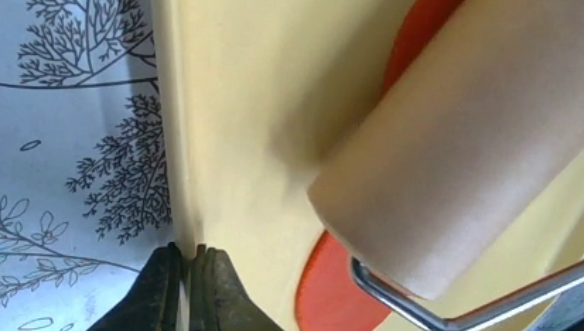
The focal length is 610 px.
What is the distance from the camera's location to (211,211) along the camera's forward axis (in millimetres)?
149

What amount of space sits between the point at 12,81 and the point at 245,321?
5.6 centimetres

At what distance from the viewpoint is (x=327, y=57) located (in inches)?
5.61

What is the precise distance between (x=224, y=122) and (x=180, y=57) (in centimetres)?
2.3

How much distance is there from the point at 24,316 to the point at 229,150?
0.204 ft

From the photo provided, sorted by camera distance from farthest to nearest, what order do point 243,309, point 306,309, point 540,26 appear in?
point 306,309 > point 540,26 > point 243,309

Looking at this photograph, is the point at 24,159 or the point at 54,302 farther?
the point at 54,302

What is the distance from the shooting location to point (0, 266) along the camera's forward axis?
122 millimetres

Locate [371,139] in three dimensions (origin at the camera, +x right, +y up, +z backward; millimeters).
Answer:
(17, 6, -143)

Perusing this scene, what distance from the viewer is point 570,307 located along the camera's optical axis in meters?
0.463

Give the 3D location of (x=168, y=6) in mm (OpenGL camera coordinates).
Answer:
(-22, 28, -107)

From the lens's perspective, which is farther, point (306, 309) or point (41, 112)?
point (306, 309)

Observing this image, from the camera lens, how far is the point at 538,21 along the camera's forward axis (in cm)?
13.3

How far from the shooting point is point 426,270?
0.466 feet

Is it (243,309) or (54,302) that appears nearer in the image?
(243,309)

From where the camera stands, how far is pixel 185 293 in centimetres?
12.0

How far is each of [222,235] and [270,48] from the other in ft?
0.170

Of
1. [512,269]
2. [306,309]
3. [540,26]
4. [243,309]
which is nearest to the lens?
[243,309]

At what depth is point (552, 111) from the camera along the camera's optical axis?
136 millimetres

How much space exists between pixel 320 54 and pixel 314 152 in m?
0.029

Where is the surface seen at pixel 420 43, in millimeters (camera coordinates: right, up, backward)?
(31, 30, -157)

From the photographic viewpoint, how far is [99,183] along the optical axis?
125 millimetres

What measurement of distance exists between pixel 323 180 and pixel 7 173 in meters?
0.071
